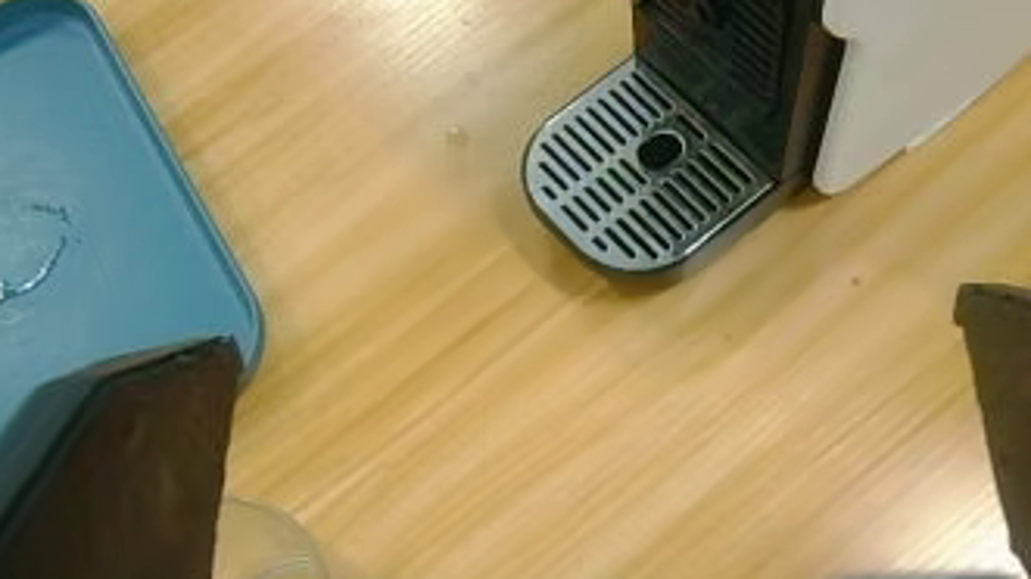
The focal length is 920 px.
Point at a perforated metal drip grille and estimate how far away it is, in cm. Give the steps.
Position in the image: (633, 175)
Edges: (573, 242), (699, 116)
Size in the image = √((699 - 573)² + (242 - 116)²) = 178 px
Physical size ≈ 7.2 cm
Distance from the camera = focal length · physical size / size in the image = 920 · 7.2 / 178 = 37.2 cm
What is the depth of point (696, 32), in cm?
32.6
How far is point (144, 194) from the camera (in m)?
0.397
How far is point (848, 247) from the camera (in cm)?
36.9
